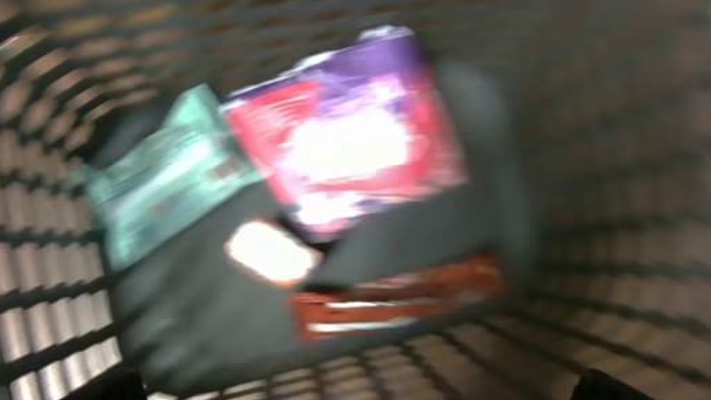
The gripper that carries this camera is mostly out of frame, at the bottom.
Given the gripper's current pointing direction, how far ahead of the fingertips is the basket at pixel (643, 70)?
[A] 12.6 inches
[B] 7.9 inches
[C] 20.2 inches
B

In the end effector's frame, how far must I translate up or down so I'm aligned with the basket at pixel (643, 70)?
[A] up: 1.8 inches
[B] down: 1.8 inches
A

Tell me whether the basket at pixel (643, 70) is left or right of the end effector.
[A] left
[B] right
B

